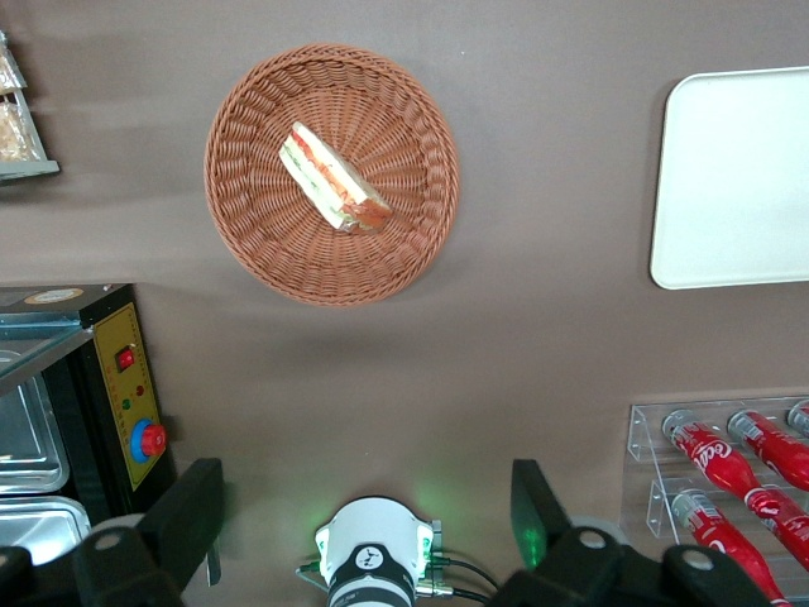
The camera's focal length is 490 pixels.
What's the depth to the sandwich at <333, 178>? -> 20.4 in
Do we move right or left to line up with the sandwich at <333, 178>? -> Left
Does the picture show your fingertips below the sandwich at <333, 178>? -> Yes
